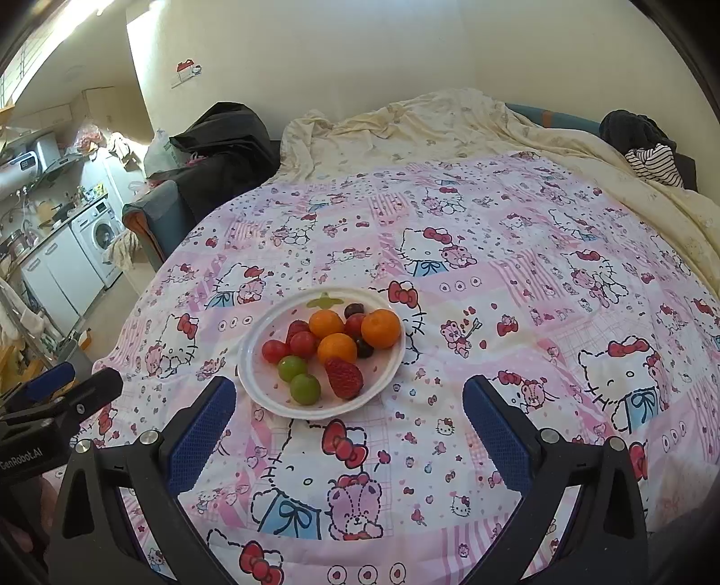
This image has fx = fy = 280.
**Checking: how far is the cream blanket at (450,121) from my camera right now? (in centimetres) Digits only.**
112

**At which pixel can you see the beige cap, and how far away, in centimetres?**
Not in this picture

